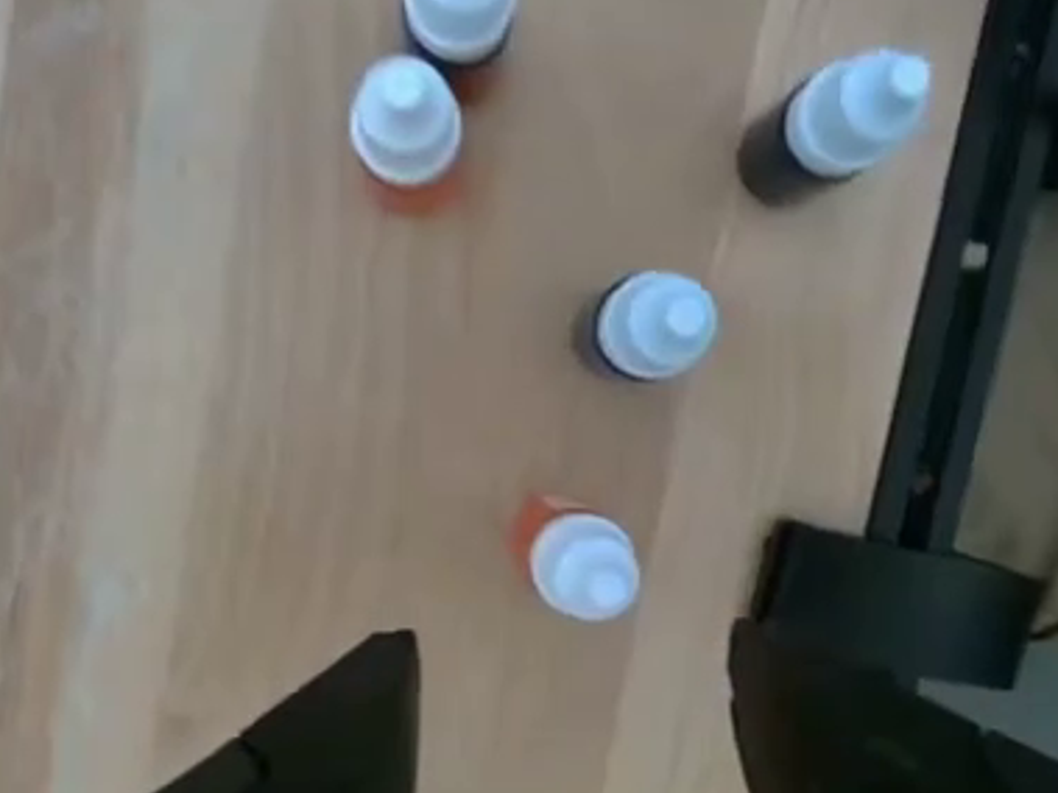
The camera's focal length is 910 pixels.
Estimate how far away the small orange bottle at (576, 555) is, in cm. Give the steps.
Physical span ≈ 1.7 cm
Edge pixels: (552, 604), (597, 514)
Span in the image = √((597 − 552)² + (604 − 514)²) = 101 px
Depth = focal length × physical span / span in the image = 910 × 1.7 / 101 = 15.3 cm
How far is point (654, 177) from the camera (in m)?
0.18
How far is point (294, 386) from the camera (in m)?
0.18
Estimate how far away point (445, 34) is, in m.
0.14
